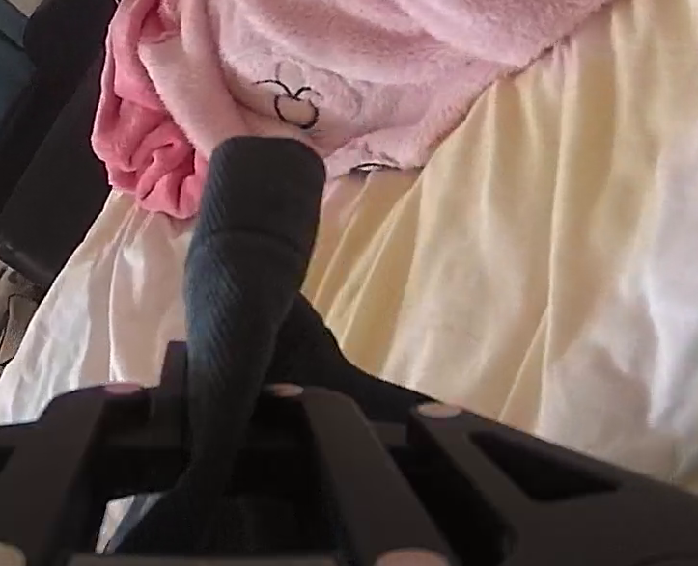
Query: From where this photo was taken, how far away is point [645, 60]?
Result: 31.9 centimeters
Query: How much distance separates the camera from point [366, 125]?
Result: 48.6 centimeters
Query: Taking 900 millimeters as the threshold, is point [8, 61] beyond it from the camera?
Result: yes
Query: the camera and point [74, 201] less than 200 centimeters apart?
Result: yes
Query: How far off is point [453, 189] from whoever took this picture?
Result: 38.2 centimeters
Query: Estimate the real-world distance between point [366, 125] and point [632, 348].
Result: 27.4 centimeters
